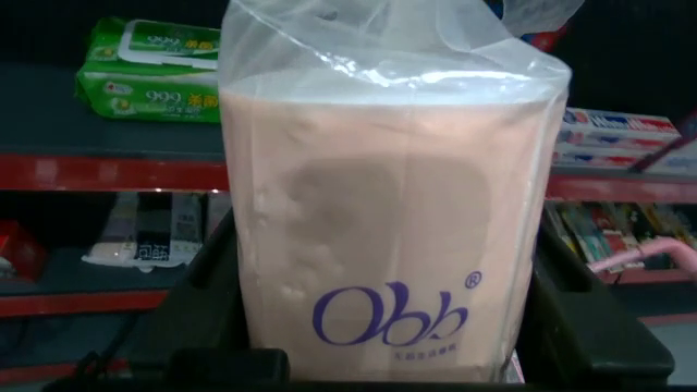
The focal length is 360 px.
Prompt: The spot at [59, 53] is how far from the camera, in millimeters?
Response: Estimated at 439 millimeters.

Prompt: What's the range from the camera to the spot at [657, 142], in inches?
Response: It's 21.2 inches away.

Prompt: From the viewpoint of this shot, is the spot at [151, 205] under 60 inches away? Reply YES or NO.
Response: YES

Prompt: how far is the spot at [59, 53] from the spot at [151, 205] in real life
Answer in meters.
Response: My estimate is 0.375 meters.

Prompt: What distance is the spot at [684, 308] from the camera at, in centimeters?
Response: Approximately 146.4 centimeters.

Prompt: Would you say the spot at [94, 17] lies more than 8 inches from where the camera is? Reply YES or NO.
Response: YES

